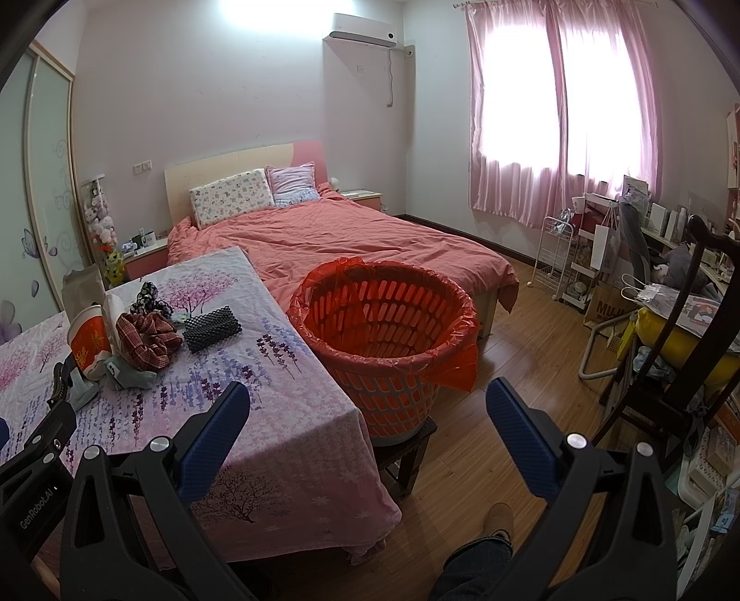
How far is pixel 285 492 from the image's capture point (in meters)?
0.222

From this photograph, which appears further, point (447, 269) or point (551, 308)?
point (551, 308)

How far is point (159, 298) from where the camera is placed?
0.436 m

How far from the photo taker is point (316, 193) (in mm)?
2327

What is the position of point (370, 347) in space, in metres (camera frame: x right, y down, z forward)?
(0.001, 0.097, 0.593)

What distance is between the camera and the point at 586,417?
2.947ft

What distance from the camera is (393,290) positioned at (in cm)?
55.1

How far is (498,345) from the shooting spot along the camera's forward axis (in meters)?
1.384

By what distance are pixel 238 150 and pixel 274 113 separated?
480mm

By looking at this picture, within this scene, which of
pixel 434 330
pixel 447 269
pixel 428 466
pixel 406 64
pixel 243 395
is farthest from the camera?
pixel 406 64

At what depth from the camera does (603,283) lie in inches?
52.35

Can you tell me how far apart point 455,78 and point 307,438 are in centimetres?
317.3

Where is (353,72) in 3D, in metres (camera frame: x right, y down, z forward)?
(-0.178, -2.378, 2.259)

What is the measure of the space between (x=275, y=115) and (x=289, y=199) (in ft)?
2.826

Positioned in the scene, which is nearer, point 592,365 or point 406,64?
point 592,365

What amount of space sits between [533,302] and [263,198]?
218.9cm

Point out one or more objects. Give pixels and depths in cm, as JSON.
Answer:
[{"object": "red-lined orange plastic basket", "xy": [384, 324], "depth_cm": 58.1}]

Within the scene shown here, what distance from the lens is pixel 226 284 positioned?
46.9 cm
